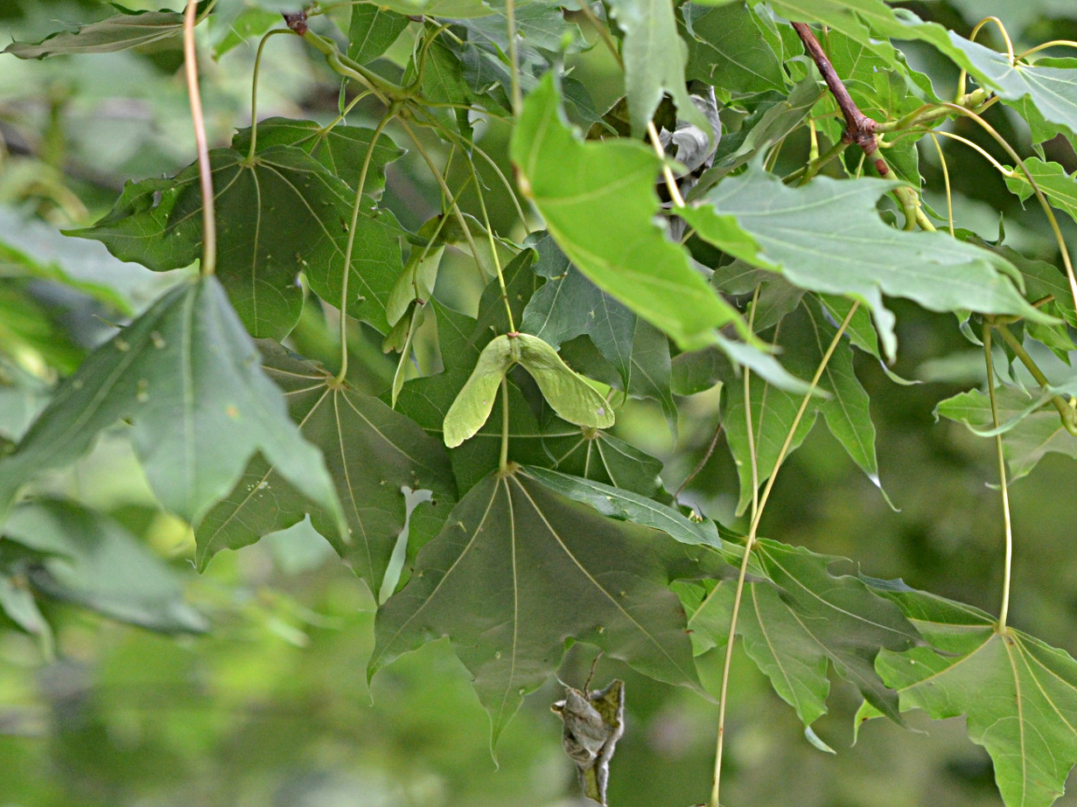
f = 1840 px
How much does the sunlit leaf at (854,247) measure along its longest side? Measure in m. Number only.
0.103
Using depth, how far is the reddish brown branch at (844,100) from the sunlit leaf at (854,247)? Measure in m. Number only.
0.103
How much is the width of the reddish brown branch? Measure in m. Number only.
0.005
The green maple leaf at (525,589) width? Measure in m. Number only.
0.118
